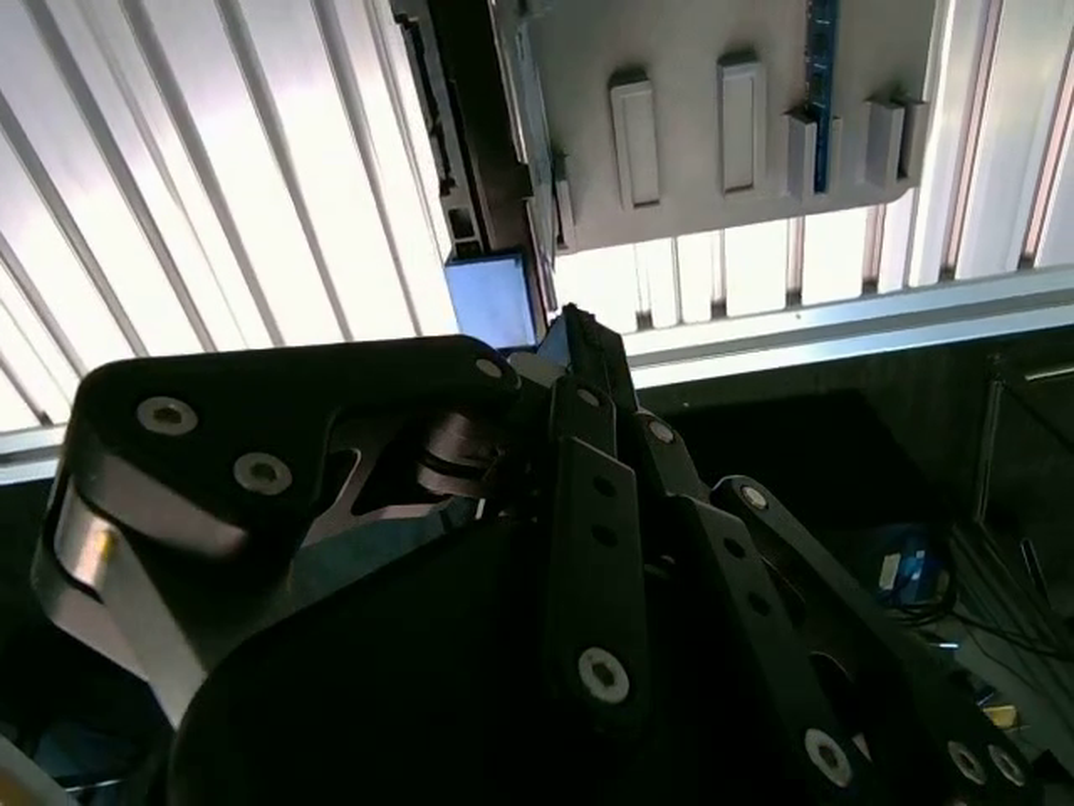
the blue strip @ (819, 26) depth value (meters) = 0.261
